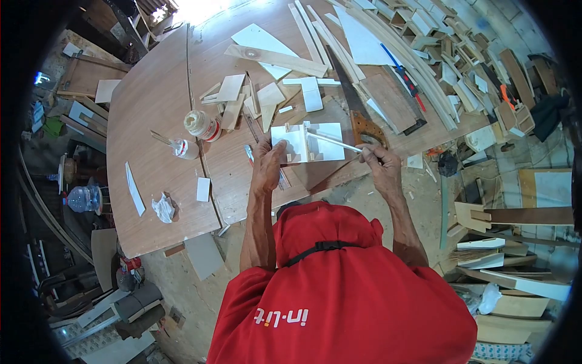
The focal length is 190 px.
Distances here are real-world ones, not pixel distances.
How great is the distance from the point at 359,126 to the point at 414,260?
387 millimetres

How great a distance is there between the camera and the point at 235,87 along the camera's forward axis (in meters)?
0.565

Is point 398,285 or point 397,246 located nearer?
point 398,285

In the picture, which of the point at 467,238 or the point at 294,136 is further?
the point at 467,238

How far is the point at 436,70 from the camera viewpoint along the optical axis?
0.504 meters

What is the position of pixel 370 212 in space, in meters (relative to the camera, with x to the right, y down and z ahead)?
(0.511, 0.181, 1.314)

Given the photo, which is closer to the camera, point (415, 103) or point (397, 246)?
point (397, 246)

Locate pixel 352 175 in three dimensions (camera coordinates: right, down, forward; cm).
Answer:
(15.5, -3.8, 54.6)

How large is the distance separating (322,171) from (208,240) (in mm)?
1134

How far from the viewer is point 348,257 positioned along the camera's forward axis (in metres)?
0.310

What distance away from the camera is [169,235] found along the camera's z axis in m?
0.600

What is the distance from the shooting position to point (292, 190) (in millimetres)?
561

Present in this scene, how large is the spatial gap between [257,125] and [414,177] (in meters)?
1.271

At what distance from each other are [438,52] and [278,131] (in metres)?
0.768

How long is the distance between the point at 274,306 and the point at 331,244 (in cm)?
20.2

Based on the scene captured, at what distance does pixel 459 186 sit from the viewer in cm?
122.7

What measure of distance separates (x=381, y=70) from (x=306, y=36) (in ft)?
1.052

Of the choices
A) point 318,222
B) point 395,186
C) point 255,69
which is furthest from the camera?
point 255,69

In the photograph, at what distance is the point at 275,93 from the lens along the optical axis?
55.2 cm

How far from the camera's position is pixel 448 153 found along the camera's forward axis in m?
1.174

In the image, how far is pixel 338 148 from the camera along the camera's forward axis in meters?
0.398

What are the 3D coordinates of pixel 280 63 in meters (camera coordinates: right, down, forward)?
(-0.072, -0.442, 0.551)

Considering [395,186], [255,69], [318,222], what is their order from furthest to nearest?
[255,69]
[318,222]
[395,186]
